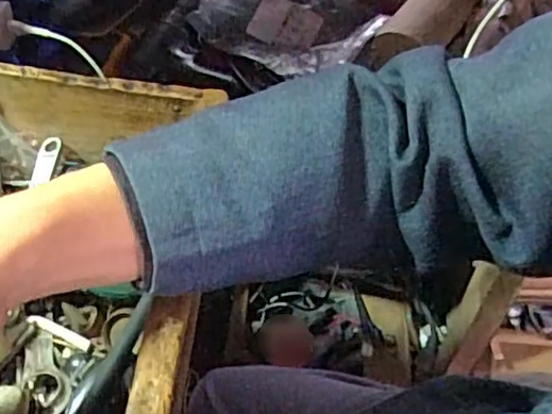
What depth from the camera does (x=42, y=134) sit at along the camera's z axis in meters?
0.471

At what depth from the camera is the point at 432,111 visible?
0.346 metres

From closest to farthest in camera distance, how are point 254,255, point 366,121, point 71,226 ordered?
point 71,226, point 254,255, point 366,121

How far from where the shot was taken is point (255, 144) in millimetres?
326

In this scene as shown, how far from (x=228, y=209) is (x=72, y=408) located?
0.169 meters

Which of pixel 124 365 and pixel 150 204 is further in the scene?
pixel 124 365

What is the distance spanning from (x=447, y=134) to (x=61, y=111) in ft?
0.864

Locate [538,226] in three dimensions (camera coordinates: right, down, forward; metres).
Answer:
(0.113, 0.007, 0.325)

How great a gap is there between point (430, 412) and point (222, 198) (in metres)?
0.286

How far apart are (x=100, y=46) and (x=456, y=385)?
1.819ft

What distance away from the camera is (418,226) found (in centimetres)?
36.7

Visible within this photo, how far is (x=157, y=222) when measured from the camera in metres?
0.292

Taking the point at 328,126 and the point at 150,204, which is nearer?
the point at 150,204

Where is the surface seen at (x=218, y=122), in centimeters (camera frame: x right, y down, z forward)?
(-3.0, -4.3, 33.4)

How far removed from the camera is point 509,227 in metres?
0.344

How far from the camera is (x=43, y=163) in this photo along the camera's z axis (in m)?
0.464

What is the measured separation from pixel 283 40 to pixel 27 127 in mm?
434

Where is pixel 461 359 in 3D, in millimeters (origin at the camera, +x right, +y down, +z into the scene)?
(211, 178, 862)

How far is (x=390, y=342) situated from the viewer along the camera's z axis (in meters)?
0.898

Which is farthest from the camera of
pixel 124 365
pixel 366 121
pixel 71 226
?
pixel 124 365

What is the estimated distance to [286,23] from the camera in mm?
828

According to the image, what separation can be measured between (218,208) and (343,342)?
59.1 cm

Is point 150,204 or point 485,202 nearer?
point 150,204
